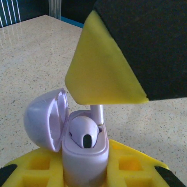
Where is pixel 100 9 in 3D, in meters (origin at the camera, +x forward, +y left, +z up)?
(0.048, -0.002, 0.027)

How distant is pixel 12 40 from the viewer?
16.64 inches

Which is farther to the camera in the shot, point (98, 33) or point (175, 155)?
point (175, 155)

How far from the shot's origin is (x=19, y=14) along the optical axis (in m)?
0.514

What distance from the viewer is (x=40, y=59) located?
0.378 metres

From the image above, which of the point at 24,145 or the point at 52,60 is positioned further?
the point at 52,60

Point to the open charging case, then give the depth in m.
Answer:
(85, 161), 0.056 m

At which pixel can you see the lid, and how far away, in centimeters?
[42,121], 5.6 centimeters

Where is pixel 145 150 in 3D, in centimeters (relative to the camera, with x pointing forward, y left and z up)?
(24.7, -8.2, -9.2)

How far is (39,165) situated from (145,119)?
0.857 ft

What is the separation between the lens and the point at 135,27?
46 millimetres

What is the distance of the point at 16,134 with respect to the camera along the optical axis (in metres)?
0.226

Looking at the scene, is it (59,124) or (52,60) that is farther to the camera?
(52,60)

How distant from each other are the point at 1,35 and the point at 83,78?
49.0 cm

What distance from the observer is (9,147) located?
0.211 metres

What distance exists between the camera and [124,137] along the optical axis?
25.9 cm

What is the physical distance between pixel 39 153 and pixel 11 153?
17.4 centimetres

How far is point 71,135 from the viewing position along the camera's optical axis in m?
0.065

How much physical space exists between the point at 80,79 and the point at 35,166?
0.043m
